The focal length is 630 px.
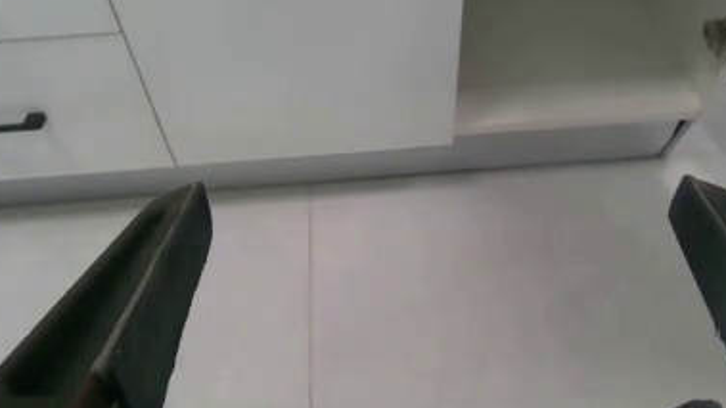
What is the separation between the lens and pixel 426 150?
0.946 meters

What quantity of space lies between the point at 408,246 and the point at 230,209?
275mm

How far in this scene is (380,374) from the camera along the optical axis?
2.521 ft

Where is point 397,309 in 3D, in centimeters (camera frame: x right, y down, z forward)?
(4.6, 14.1, 82.9)

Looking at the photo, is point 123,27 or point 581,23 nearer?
point 123,27

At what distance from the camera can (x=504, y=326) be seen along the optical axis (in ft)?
2.648

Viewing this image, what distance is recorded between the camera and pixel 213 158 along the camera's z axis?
0.871 metres

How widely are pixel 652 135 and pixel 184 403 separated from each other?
2.580 feet

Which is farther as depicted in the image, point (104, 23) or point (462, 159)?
point (462, 159)

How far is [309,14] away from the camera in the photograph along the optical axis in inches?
28.19

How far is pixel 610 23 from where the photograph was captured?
3.388 ft

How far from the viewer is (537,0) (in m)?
1.080

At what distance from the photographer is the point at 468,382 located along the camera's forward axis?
757 mm

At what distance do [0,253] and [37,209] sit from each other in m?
0.086

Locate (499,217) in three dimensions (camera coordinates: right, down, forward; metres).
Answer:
(0.204, 0.021, 0.933)

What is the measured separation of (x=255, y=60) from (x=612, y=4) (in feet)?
2.183

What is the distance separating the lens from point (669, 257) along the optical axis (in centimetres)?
87.3

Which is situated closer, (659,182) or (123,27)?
(123,27)

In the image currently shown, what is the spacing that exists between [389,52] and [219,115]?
232 millimetres

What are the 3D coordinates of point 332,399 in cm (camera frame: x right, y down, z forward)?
(-3.7, 23.6, 74.8)

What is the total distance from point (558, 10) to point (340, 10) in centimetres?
51.0
